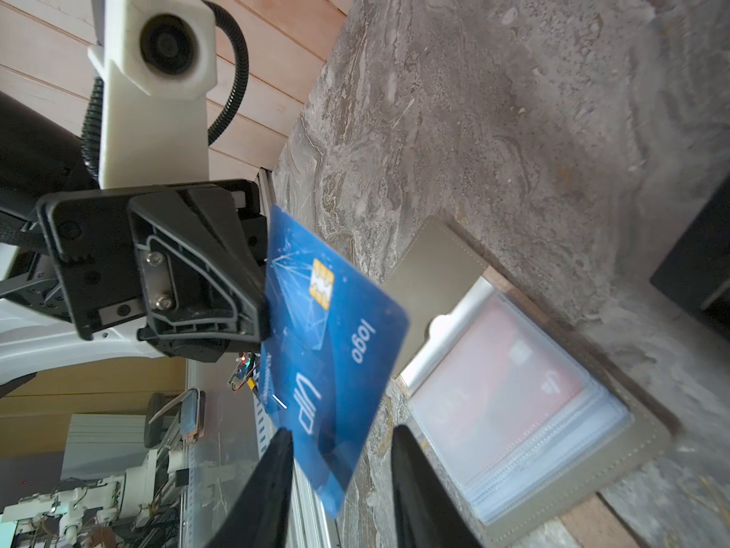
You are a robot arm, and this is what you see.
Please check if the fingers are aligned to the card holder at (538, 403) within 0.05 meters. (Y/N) N
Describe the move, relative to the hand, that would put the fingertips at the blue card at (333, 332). Left 0.000 meters, up 0.038 meters and forward 0.003 meters
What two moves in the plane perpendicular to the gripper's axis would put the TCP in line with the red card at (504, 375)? Right 0.089 meters and down 0.031 meters
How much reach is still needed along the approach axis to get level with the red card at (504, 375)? 0.057 meters
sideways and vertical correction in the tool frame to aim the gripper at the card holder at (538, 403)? Right 0.097 meters and down 0.032 meters
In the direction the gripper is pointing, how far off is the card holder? 0.041 meters
